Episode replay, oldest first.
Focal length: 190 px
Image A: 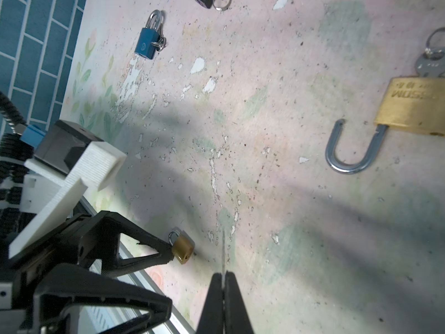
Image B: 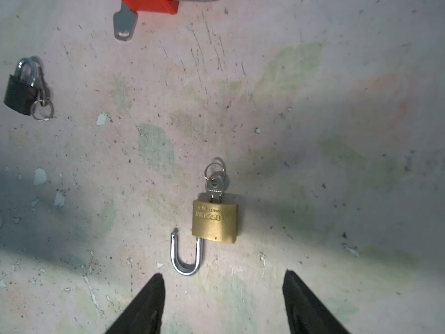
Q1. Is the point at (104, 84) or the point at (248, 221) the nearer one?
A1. The point at (248, 221)

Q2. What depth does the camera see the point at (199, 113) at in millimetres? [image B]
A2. 153 mm

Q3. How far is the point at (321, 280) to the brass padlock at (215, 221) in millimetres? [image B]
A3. 84 mm

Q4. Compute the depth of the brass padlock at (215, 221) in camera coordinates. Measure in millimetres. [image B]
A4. 139 mm

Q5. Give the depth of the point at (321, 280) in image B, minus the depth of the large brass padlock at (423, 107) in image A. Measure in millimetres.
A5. 23 mm

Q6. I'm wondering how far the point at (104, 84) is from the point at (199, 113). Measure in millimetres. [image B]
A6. 99 mm

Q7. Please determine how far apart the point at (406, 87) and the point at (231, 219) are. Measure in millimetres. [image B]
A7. 135 mm

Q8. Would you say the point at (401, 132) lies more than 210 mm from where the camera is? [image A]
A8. No

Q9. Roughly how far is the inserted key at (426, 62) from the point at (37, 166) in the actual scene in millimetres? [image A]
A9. 252 mm

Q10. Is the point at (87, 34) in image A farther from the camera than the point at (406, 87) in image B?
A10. Yes

